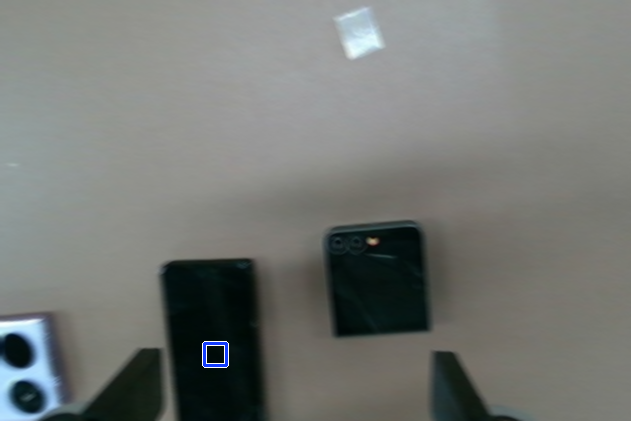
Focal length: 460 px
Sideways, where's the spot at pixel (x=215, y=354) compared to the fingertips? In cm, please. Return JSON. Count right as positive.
{"right_cm": -8}

